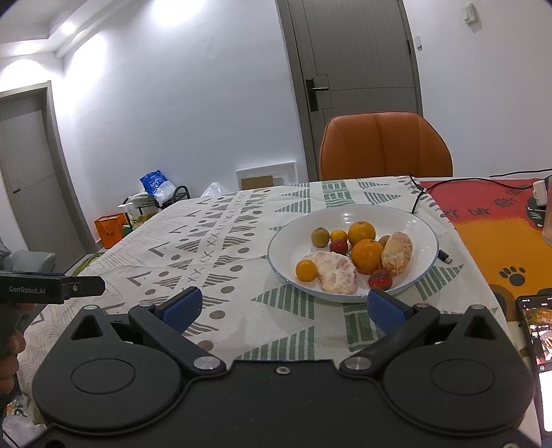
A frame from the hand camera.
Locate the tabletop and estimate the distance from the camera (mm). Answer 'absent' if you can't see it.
[220, 248], 410 millimeters
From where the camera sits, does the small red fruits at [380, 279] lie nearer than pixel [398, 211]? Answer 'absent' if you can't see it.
Yes.
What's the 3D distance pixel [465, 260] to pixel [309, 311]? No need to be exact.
About 199 millimeters.
